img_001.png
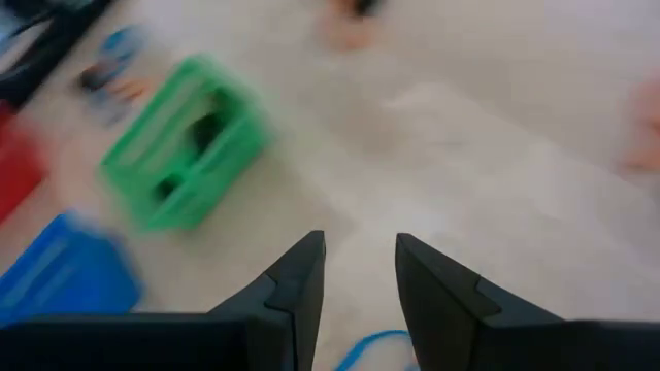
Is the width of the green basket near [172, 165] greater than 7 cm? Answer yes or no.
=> yes
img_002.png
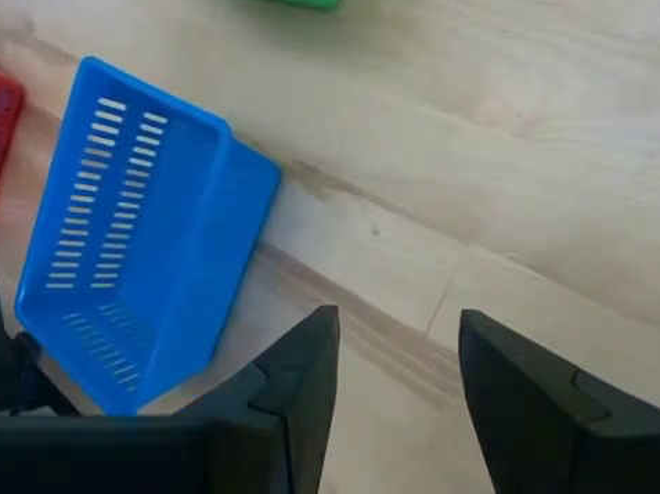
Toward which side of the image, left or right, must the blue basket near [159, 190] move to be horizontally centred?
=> right
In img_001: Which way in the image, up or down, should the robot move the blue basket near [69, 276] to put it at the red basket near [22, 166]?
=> up
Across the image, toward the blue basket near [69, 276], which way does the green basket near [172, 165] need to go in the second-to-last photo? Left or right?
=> left
